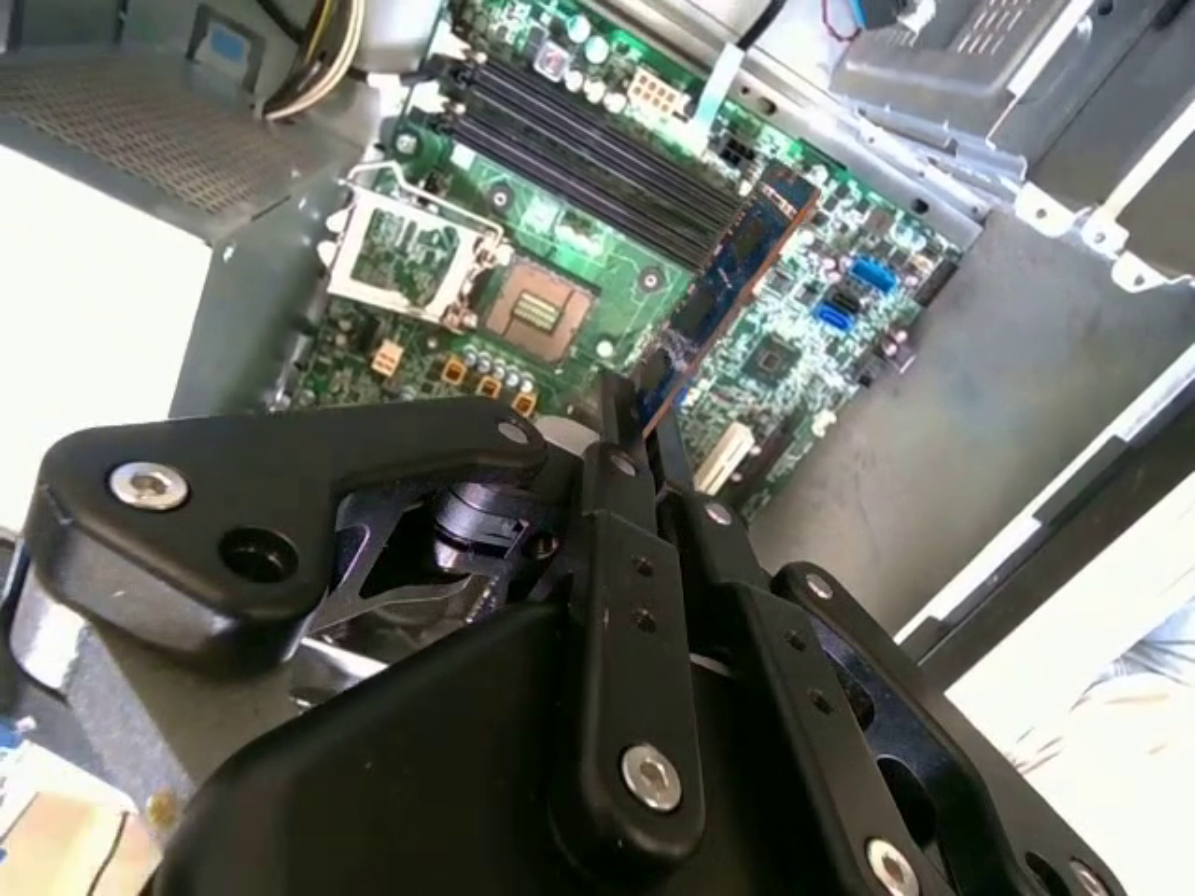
From where this photo was taken, how far away is the processor chip located at <542, 308>? Answer in a sentence.
It's roughly 34.1 centimetres from the lens.
To pick up the processor chip located at <542, 308>, how wide is it across? Tell me briefly.
Just about 3.9 centimetres.
